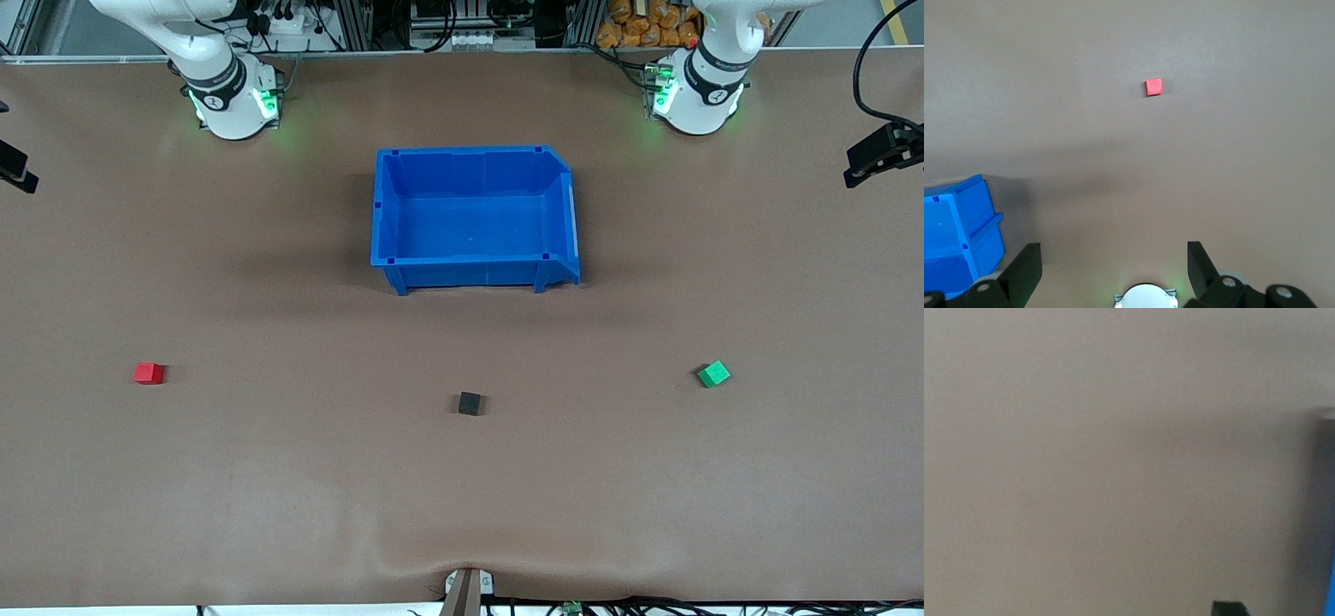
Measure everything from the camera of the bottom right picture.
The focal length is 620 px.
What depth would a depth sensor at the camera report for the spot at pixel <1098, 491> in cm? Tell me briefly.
Approximately 63.7 cm.
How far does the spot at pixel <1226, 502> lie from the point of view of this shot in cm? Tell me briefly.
It's about 64.6 cm away.
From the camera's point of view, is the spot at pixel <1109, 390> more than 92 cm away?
no
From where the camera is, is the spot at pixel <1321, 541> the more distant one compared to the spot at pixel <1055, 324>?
yes
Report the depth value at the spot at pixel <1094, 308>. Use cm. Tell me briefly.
About 57.2 cm.
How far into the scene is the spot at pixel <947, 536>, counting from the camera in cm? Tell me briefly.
Close to 64.9 cm.
